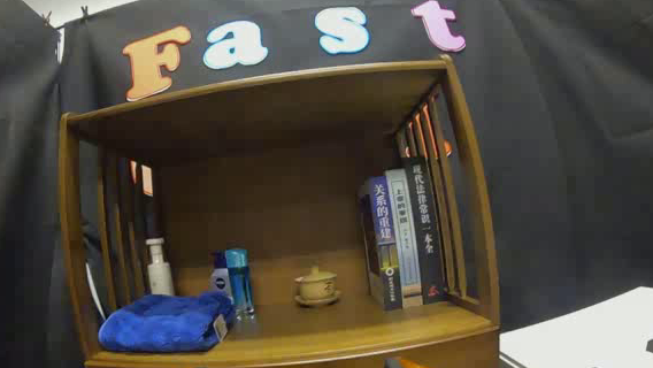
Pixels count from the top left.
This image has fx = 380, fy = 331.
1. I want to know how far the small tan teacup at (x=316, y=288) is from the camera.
27.4 in
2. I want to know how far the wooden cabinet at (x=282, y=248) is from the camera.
31.6 in
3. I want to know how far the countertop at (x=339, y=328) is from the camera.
20.5 in
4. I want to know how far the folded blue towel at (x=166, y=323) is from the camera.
17.5 in
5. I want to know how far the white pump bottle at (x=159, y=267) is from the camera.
25.9 in
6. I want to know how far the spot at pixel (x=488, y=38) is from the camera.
55.4 in
